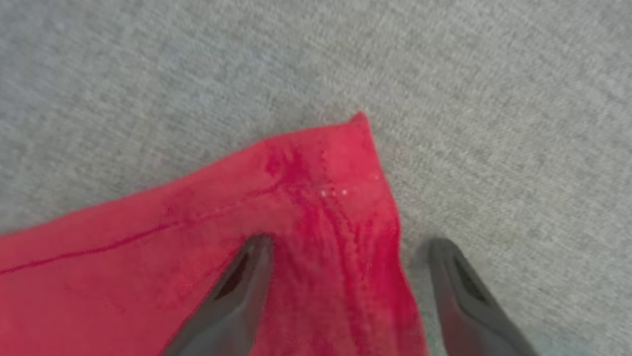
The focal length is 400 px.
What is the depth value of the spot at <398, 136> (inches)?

4

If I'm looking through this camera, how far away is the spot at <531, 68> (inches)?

4

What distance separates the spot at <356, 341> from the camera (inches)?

4

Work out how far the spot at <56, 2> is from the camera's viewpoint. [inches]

3

